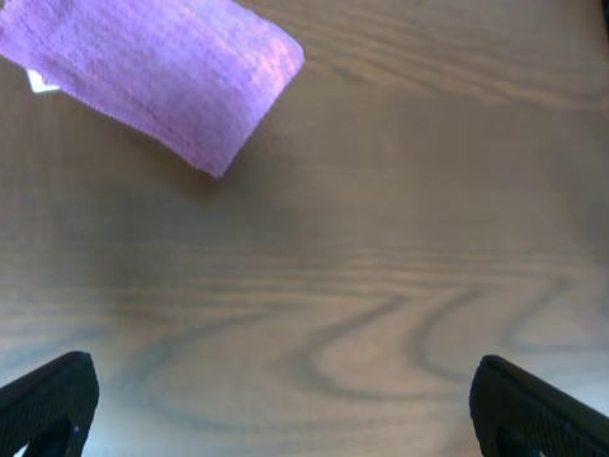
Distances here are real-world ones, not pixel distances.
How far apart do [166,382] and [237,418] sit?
0.166 feet

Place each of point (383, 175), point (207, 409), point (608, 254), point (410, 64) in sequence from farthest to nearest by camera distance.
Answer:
point (608, 254), point (410, 64), point (383, 175), point (207, 409)

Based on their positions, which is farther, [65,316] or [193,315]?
[193,315]

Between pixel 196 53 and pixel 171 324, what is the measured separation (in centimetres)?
16.7

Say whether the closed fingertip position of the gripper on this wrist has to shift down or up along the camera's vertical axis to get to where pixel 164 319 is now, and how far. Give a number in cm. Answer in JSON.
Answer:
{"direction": "down", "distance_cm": 2.2}

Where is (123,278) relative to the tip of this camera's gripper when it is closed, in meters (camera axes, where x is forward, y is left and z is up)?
(0.149, 0.103, 0.003)

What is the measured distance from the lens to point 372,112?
0.350m

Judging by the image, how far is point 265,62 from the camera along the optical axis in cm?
27.7

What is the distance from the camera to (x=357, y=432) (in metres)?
0.289

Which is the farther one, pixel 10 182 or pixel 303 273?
pixel 303 273

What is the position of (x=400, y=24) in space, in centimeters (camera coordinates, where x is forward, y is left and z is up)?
(38.3, -8.7, 18.7)

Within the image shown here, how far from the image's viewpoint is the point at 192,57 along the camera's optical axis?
248 mm

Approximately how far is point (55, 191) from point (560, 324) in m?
0.432

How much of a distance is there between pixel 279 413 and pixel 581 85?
19.17 inches

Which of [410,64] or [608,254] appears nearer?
[410,64]

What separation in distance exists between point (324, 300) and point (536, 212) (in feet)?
0.811

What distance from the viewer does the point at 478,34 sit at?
42.7cm

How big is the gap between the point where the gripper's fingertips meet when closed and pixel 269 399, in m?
0.190

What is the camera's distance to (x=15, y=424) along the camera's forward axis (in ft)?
0.215

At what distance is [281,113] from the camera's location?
312 mm

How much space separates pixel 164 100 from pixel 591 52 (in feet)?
1.707

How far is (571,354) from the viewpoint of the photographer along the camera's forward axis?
0.393 metres

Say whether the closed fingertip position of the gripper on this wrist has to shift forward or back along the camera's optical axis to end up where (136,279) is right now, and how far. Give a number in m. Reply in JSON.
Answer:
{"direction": "forward", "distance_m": 0.152}

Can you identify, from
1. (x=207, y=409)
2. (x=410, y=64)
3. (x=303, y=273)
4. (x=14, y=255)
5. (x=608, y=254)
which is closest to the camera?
(x=14, y=255)

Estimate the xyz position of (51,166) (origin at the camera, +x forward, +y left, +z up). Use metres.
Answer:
(0.238, 0.153, 0.037)

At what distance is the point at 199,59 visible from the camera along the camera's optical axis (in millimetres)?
250

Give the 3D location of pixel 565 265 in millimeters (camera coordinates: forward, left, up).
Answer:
(413, -252, -36)
